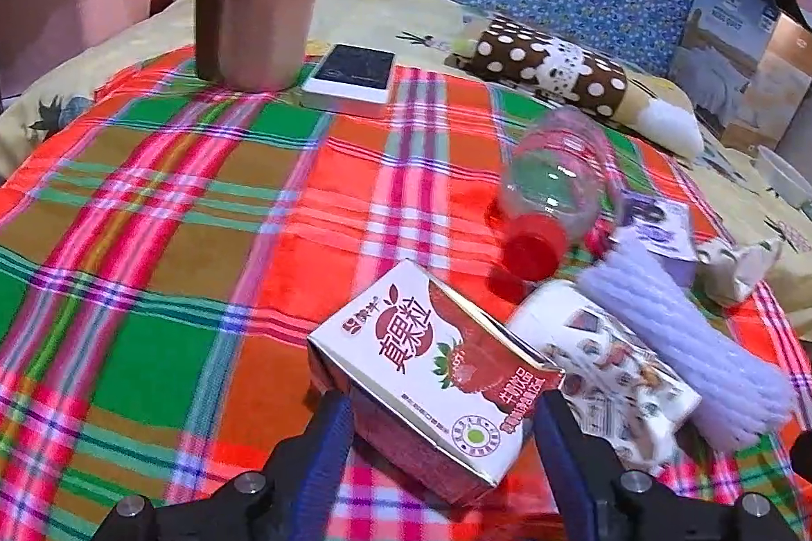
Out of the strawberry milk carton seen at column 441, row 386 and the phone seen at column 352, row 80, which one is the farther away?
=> the phone
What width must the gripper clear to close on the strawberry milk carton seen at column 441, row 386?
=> Around 2.7 inches across.
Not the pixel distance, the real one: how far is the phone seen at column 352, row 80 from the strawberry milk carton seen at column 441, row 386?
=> About 11.5 inches, straight-line.
